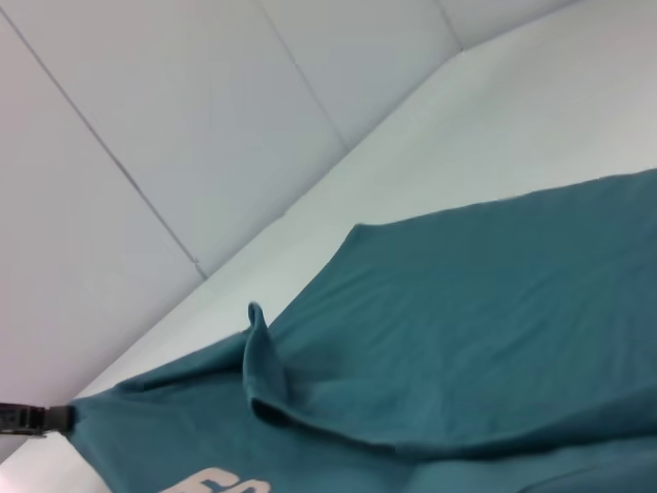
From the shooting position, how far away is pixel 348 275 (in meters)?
0.676

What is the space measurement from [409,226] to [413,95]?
651 mm

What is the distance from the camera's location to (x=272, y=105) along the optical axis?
3.684 ft

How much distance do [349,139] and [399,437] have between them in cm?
87.8

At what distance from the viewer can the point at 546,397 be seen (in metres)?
0.372

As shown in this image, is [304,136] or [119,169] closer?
[119,169]

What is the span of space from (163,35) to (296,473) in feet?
2.579

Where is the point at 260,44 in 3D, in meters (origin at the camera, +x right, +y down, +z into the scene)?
(-0.118, -0.348, 1.107)

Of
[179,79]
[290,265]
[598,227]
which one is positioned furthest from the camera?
[179,79]

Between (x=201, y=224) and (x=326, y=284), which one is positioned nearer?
(x=326, y=284)

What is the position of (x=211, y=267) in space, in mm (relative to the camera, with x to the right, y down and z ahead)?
(-192, 35, 1051)

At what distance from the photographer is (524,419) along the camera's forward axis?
36.8cm

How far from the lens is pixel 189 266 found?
3.381ft

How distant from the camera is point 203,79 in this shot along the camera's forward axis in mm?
1047

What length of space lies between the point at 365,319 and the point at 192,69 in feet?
2.070

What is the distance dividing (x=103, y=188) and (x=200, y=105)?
209 mm

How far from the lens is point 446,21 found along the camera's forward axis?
1.353 meters

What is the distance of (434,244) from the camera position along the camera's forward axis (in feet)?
2.053

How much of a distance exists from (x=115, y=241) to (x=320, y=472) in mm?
645

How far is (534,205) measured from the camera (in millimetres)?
573

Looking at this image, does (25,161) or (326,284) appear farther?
(25,161)

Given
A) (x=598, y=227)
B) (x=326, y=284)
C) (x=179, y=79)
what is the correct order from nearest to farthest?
(x=598, y=227) → (x=326, y=284) → (x=179, y=79)

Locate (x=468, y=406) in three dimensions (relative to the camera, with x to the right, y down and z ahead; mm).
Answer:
(88, 101, 404)
